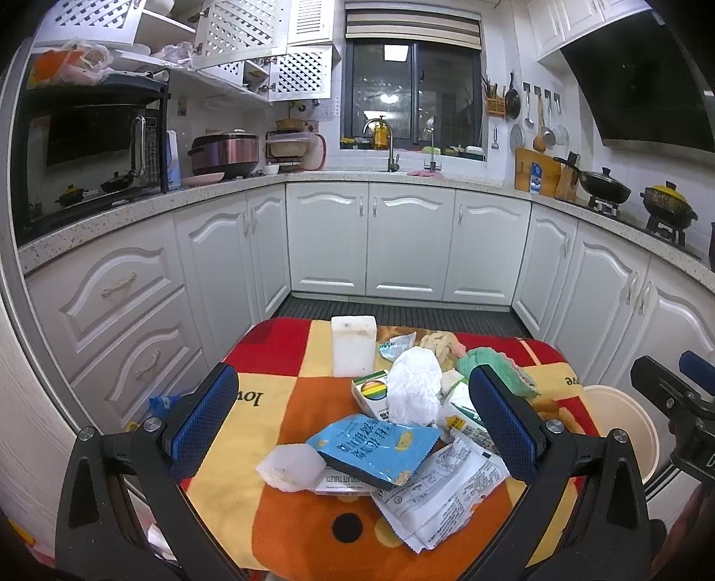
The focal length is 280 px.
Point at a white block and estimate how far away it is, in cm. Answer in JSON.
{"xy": [353, 334], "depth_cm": 33.4}
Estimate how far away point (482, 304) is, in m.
1.551
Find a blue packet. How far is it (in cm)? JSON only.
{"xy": [380, 452], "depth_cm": 22.1}
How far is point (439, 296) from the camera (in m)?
1.568
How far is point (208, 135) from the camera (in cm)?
96.2
